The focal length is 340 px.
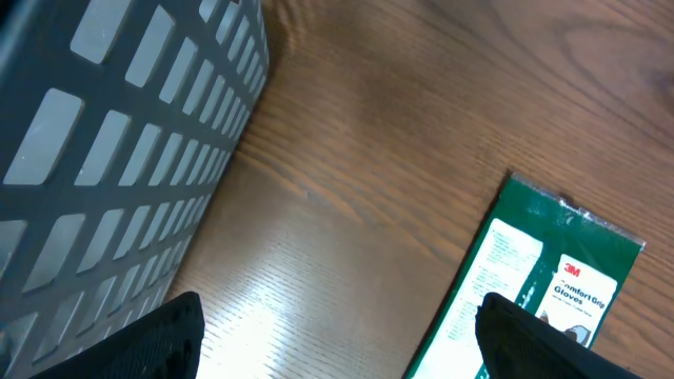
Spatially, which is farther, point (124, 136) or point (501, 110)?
point (501, 110)

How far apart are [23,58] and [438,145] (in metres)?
0.30

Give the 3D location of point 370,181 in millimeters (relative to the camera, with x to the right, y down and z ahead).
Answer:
(28, -8, 325)

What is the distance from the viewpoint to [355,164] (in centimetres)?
32.5

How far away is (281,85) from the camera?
32.5 cm

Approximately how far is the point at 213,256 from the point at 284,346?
109mm

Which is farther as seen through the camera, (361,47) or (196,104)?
(361,47)

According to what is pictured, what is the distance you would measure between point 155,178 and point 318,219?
7.19 inches

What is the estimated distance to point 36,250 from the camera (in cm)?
10.1

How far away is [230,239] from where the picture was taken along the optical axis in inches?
12.67

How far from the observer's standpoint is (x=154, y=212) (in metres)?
0.17

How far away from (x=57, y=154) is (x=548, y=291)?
0.36m

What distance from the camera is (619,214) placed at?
328 mm

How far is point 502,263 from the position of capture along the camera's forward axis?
313 mm

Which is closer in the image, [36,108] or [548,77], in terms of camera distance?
[36,108]

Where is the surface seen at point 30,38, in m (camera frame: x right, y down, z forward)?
(-0.066, -0.032, 0.072)

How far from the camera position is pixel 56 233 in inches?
4.18

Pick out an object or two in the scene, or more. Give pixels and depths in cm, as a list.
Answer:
- grey basket (105,158): 11.4 cm
